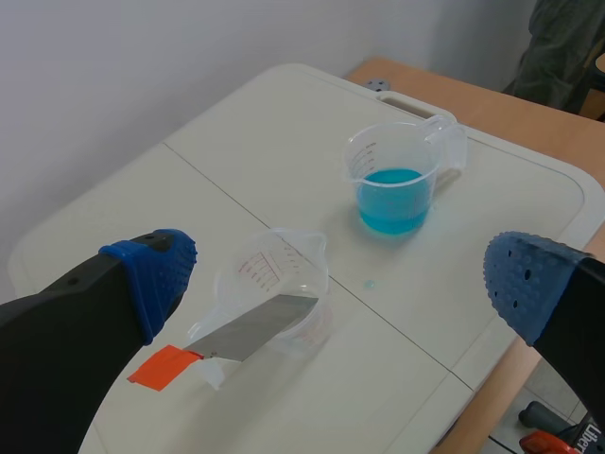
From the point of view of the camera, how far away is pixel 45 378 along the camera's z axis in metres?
0.067

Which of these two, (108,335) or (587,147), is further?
(587,147)

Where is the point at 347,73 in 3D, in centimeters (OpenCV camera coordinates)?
(11.5, -44.5, 102.3)

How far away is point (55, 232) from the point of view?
0.506m

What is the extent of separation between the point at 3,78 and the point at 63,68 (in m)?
0.080

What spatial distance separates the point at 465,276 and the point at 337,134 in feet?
0.874

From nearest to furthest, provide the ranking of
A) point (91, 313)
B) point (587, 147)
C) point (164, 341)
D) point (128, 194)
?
point (91, 313) → point (164, 341) → point (128, 194) → point (587, 147)

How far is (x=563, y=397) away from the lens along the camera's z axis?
41.96 inches

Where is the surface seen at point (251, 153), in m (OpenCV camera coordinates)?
(-0.076, -0.114, 0.527)

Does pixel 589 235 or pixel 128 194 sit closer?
pixel 589 235

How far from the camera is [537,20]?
3.290ft

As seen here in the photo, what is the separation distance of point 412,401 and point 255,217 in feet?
0.866

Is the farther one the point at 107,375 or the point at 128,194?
the point at 128,194

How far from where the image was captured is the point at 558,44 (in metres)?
0.970

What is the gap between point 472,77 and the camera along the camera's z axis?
1.556 metres

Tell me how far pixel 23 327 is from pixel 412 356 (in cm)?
30.2

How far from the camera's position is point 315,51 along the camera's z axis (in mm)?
908

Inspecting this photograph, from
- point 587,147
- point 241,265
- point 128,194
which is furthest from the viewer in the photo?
point 587,147

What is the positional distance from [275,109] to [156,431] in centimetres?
46.0

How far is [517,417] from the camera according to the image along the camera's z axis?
1.066 meters

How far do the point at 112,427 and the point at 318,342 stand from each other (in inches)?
7.70

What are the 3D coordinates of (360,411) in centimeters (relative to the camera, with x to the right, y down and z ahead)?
(4.4, 14.3, 29.7)

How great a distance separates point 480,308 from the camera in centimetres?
32.7
